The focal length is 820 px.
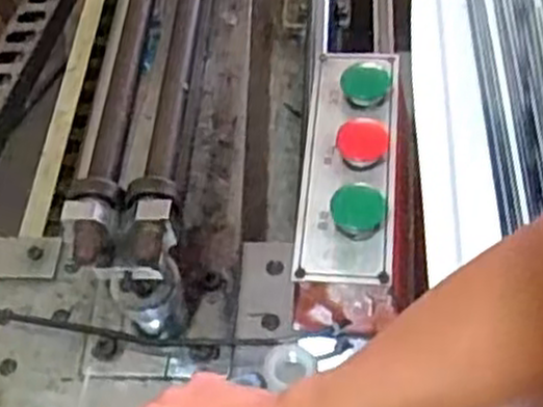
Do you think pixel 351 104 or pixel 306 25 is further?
pixel 306 25

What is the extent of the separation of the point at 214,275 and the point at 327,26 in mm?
431

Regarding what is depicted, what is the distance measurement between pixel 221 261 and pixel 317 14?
1.427 feet

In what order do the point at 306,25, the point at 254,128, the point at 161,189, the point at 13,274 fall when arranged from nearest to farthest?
the point at 161,189 < the point at 13,274 < the point at 254,128 < the point at 306,25

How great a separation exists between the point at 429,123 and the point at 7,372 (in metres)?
0.551

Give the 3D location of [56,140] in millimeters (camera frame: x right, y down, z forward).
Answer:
(-241, -70, 906)

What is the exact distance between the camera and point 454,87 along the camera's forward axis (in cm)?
95.6

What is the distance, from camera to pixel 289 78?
95.4 cm

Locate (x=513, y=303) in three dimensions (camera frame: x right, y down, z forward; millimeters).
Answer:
(102, 42, 351)

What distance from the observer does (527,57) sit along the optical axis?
94.4 centimetres

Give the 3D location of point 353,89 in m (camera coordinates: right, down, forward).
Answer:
(0.068, -0.095, 0.680)

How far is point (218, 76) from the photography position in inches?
32.12

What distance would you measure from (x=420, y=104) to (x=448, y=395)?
631 mm

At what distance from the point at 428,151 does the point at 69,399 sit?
526mm

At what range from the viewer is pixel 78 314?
70.1cm

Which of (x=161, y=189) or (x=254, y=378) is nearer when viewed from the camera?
(x=161, y=189)

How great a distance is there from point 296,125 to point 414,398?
22.90 inches

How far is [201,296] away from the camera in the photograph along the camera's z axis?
0.677m

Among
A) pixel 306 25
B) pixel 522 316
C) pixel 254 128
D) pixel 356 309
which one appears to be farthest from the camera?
pixel 306 25

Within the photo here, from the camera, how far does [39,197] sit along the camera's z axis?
0.882 metres

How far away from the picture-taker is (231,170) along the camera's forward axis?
0.753 metres

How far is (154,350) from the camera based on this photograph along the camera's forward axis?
0.665 m

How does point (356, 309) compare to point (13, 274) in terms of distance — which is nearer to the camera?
point (356, 309)
